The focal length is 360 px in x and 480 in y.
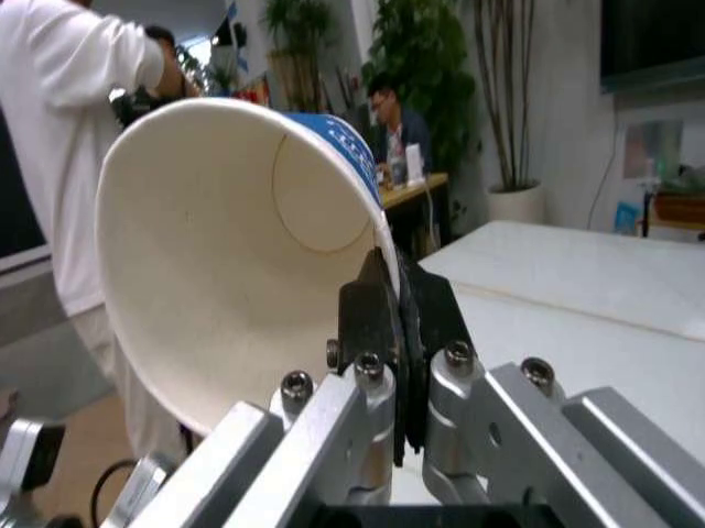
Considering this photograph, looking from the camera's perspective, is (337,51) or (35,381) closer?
(35,381)

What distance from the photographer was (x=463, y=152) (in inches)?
115.90

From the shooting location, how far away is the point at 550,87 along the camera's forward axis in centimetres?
240.0

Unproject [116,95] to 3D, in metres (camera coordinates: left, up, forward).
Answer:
(0.625, 0.336, 0.944)

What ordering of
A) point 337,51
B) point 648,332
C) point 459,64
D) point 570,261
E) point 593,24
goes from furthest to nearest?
point 337,51 → point 459,64 → point 593,24 → point 570,261 → point 648,332

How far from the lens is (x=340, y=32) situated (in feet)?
11.109

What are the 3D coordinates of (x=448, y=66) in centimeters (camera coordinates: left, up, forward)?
(-71.3, 106.1, 255.7)

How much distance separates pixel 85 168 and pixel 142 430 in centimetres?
60.1

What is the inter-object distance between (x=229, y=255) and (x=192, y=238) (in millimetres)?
19

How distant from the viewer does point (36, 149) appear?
93.9 centimetres

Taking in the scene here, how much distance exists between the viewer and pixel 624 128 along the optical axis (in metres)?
2.087

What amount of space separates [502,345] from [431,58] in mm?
2394

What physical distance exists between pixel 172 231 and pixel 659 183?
6.883ft

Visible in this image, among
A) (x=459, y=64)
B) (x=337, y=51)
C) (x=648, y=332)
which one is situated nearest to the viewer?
(x=648, y=332)

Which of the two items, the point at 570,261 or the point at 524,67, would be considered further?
the point at 524,67

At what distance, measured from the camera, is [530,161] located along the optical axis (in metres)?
2.626

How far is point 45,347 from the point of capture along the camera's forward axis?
3.196 m

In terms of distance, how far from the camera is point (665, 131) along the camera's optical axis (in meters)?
1.567

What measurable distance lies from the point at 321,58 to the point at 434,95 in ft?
4.685

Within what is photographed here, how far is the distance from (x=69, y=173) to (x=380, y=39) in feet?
7.779

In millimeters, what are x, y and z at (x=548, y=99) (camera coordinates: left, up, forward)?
(-1357, 839, 2424)

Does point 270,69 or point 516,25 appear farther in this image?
point 270,69

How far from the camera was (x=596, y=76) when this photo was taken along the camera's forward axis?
2151mm
